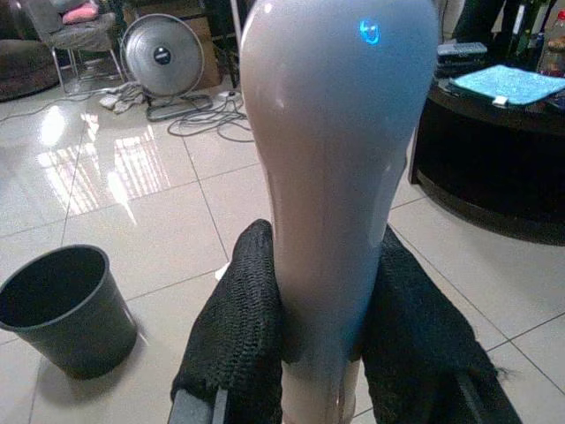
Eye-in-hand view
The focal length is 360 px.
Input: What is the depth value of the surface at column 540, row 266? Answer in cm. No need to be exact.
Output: It's roughly 100 cm from the lens.
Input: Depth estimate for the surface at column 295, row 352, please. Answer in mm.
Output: Around 74 mm.
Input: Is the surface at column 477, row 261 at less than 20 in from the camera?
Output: No.
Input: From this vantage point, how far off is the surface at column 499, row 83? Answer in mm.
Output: The depth is 996 mm.
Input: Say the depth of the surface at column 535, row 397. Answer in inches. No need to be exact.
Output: Around 30 in.
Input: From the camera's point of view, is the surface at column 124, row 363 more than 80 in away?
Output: No.
